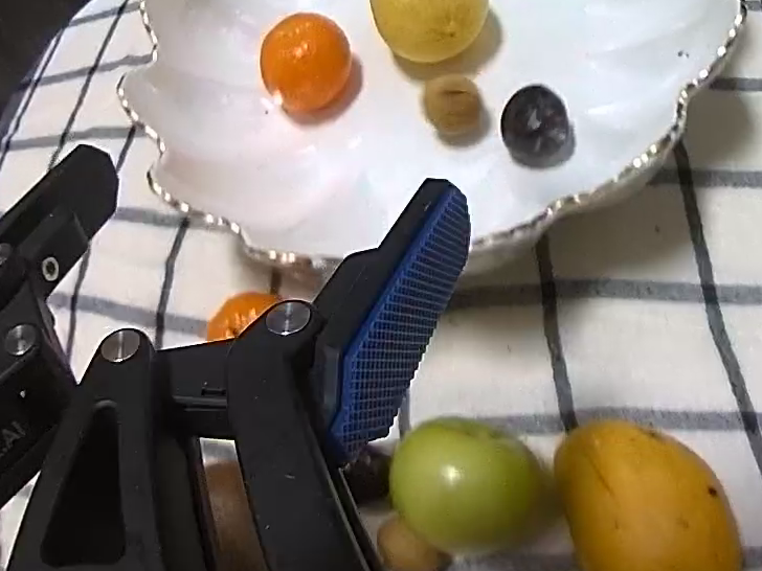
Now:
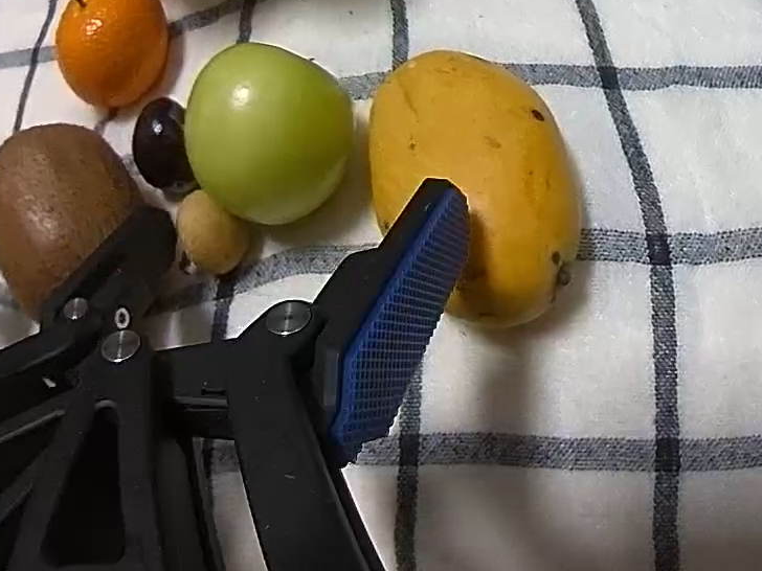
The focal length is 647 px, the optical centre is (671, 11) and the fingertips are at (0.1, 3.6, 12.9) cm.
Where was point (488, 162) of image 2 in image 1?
[680, 539]
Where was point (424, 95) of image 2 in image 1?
[617, 479]
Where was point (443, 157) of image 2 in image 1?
[642, 536]
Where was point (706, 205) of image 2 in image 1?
out of view
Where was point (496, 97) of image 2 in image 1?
[679, 481]
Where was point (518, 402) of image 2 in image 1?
out of view
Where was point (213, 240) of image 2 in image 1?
[412, 559]
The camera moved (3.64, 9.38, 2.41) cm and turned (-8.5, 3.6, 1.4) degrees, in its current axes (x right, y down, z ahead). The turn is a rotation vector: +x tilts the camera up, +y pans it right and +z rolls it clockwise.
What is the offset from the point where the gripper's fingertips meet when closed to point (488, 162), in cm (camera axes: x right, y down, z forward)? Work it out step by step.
Match in image 1: (680, 539)
Lens distortion: too large to triangulate
Estimated depth ≈ 13.3 cm
Right of the camera ≈ -4.0 cm
Down from the camera ≈ 3.2 cm
From the fingertips = (right, down, depth) − fingertips = (-4.0, 3.2, 13.3) − (0.1, 3.6, 12.9) = (-4.1, -0.4, 0.4) cm
Would the fingertips close on that exact spot? maybe
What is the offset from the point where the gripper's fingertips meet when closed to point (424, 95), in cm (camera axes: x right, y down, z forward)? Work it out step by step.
Match in image 1: (617, 479)
Lens distortion: too large to triangulate
Estimated depth ≈ 14.7 cm
Right of the camera ≈ -6.0 cm
Down from the camera ≈ 2.0 cm
From the fingertips = (right, down, depth) − fingertips = (-6.0, 2.0, 14.7) − (0.1, 3.6, 12.9) = (-6.1, -1.6, 1.8) cm
Would the fingertips close on that exact spot? no
